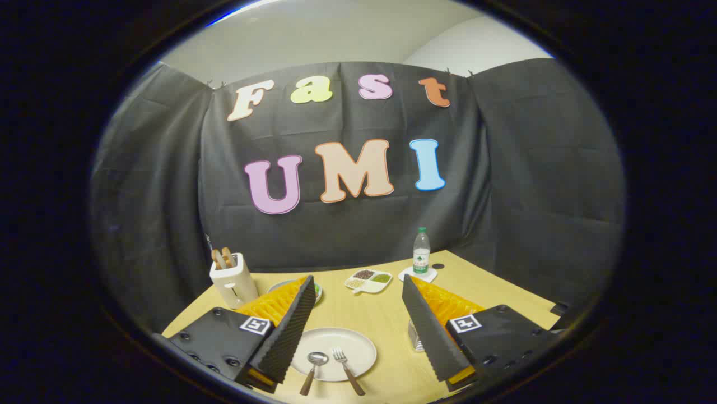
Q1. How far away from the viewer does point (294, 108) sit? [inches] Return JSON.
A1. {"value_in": 30.9}

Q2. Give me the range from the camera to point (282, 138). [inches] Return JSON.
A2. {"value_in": 31.6}

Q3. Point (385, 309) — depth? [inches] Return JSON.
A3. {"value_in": 18.9}

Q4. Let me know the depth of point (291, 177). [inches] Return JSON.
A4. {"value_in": 32.8}

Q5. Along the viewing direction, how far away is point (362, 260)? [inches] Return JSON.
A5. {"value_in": 36.2}

